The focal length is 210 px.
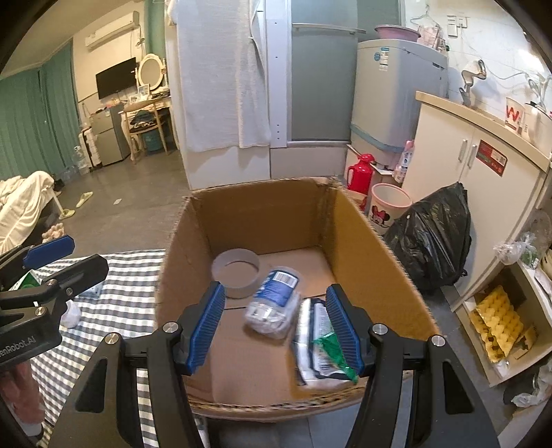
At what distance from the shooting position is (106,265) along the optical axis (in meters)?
0.108

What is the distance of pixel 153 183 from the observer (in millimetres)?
1630

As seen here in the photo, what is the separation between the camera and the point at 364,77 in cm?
96.3

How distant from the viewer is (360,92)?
107.2cm

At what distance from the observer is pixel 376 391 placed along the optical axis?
0.046 meters

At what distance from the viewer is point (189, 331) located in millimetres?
74

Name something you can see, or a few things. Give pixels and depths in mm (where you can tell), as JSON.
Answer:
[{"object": "grey ring", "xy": [236, 272]}, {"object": "open cardboard box", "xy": [362, 248], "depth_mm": 244}, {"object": "black rubbish bag", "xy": [431, 241], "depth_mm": 664}, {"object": "pink bin", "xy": [388, 206], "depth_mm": 923}, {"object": "white cabinet", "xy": [476, 165]}, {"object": "silver packet", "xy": [307, 343], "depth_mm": 216}]

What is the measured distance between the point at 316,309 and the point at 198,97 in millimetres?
1274

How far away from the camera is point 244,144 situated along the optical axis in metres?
1.276

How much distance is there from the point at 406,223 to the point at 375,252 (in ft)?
2.371

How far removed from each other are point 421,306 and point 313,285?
200 mm

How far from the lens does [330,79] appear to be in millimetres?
1107

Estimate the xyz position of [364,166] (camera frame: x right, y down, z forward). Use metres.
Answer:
(0.483, -0.352, 1.056)

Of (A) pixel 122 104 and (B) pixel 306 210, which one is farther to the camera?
(A) pixel 122 104

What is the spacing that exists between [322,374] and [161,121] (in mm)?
2626

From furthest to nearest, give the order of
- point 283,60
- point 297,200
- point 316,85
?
point 316,85 → point 283,60 → point 297,200

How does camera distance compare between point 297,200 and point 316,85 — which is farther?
point 316,85

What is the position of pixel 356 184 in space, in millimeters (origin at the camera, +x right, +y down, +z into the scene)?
(453, -267, 1125)
